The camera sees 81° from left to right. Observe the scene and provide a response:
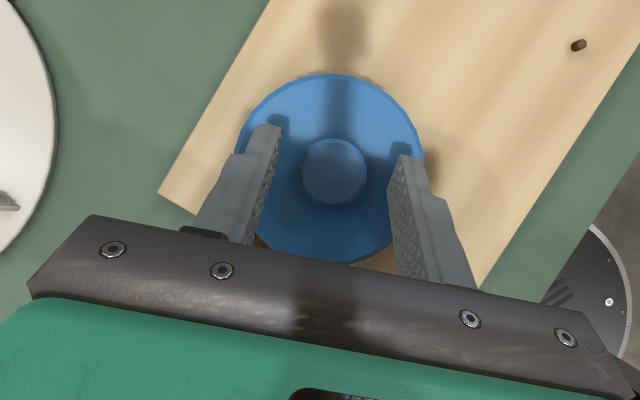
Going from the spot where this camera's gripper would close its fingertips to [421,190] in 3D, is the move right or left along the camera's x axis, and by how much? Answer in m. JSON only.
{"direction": "right", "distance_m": 0.030}

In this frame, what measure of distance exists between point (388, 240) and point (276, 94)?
0.09 metres

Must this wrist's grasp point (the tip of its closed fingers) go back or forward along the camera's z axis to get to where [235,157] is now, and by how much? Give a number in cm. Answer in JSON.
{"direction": "back", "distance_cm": 3.5}

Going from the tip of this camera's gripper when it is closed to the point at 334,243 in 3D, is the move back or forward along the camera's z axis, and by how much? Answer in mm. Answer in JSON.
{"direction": "forward", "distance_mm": 25}

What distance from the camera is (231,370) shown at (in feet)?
0.18

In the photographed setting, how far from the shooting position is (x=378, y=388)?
2.31 inches

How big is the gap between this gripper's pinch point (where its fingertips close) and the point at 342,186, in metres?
0.01

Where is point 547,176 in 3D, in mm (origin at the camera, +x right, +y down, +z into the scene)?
(147, -15, 241)

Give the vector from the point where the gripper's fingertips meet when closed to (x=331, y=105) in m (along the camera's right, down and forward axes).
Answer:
(-0.002, -0.029, 0.019)

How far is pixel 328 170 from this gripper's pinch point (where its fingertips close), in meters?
0.008

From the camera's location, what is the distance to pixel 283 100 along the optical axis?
0.18 metres

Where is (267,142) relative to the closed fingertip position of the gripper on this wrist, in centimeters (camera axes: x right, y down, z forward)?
(-2.7, -0.4, -2.1)

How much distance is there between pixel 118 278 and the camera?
0.216 feet

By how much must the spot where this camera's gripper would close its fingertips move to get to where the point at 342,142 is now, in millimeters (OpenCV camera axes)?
(3, -9, 6)

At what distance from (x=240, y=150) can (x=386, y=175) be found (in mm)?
74

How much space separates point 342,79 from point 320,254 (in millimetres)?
88

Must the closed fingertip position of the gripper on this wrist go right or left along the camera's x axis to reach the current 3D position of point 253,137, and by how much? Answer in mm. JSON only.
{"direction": "left", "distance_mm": 33}

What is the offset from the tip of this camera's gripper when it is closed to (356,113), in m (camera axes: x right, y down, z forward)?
(0.011, -0.025, 0.020)

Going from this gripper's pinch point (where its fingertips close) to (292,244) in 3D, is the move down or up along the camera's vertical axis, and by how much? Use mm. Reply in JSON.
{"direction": "down", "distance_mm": 40}

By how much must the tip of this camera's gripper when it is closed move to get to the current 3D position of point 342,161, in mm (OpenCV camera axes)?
(3, 0, 6)
